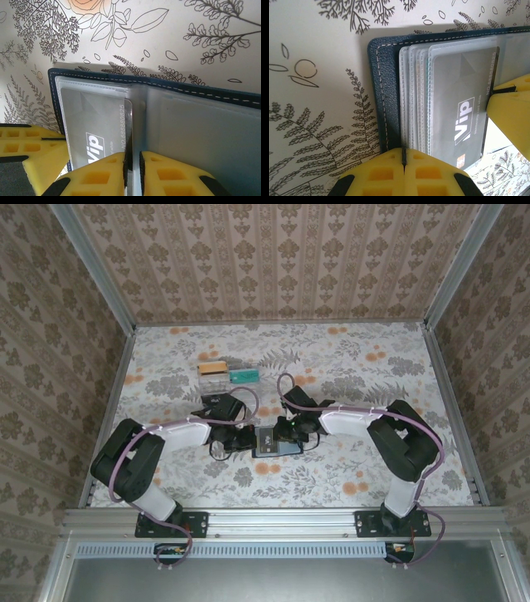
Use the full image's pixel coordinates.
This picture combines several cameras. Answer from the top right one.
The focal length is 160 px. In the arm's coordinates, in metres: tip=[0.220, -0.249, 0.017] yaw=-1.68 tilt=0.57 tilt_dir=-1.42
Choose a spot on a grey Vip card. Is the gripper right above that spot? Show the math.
Grey Vip card: pixel (460, 102)
Where the gripper would land: (399, 151)
Gap right in the picture ≈ 0.032 m
Gap up in the picture ≈ 0.030 m
Picture right, in the arm's axes = (cos(yaw), sin(yaw)) = (cos(-1.68), sin(-1.68)) = (-0.109, -0.994)
Picture up, in the arm's axes = (-sin(yaw), cos(yaw)) = (0.994, -0.109)
Move = gap right · picture right + gap up · picture up = 0.032 · (-0.109, -0.994) + 0.030 · (0.994, -0.109) = (0.026, -0.035) m
New position = tip + move = (0.220, -0.249) + (0.026, -0.035) = (0.246, -0.284) m
Length of the move = √(0.026² + (-0.035)²) = 0.044 m
Lined up (within 0.02 m)? 0.044 ≥ 0.02, so no
